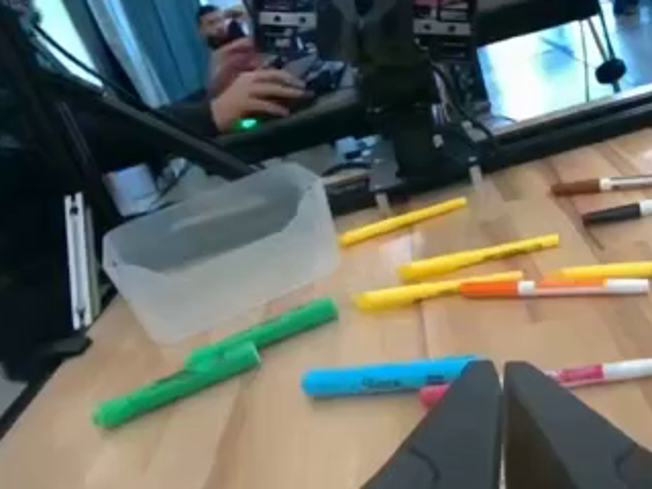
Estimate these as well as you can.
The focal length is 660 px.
**Is it the case that pixel (457, 88) lies farther from the camera than pixel (19, 412)? Answer yes or no.**
Yes

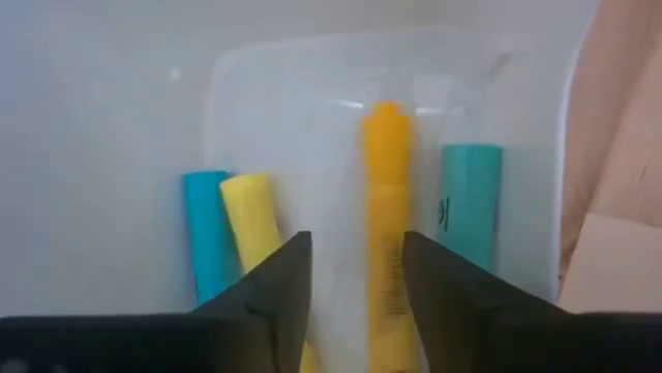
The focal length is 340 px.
**Is it the case that pixel (491, 343) lies farther from the camera than pixel (447, 120)? Answer yes or no.**
No

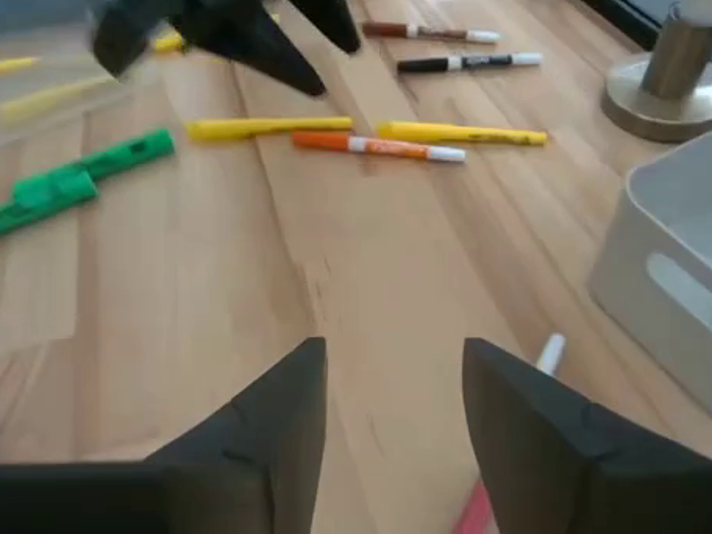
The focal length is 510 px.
**Is it the case that pixel (359, 241) lies farther from the camera than pixel (687, 313)? Answer yes or no.**
Yes

